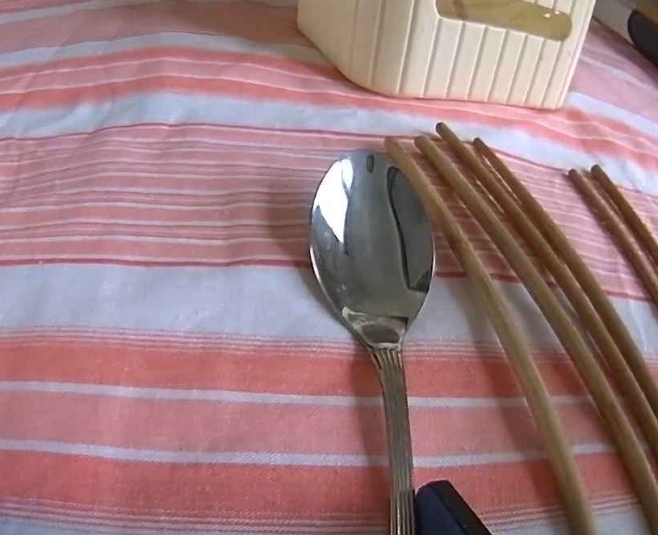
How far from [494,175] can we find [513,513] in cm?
14.5

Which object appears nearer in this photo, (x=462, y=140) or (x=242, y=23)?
(x=462, y=140)

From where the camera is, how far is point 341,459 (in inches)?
4.55

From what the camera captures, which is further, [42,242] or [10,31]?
[10,31]

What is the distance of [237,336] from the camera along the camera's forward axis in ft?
0.441

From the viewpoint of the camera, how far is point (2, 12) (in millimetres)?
318

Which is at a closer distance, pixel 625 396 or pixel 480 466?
pixel 480 466

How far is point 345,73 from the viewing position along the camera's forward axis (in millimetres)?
260

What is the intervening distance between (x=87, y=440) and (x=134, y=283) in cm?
5.2

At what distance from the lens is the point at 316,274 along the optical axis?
0.491 ft

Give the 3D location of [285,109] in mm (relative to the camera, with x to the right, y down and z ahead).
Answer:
(-17, -74, 225)

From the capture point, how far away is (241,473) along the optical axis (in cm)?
10.8

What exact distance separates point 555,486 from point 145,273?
13.6 centimetres

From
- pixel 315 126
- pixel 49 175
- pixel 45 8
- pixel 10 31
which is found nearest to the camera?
pixel 49 175

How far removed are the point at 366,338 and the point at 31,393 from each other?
9.3 cm

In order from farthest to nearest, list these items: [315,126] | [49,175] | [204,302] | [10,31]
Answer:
[10,31]
[315,126]
[49,175]
[204,302]

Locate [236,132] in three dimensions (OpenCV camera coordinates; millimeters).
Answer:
(-37, -58, 205)

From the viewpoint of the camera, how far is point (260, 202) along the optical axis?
0.575ft

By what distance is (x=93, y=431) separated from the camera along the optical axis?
0.107 metres

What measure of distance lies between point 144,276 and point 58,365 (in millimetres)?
39

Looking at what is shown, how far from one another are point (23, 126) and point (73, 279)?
109 millimetres

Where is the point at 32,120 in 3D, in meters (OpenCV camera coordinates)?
(-0.132, -0.074, 0.197)

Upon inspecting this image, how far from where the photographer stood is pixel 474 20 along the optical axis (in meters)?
0.233
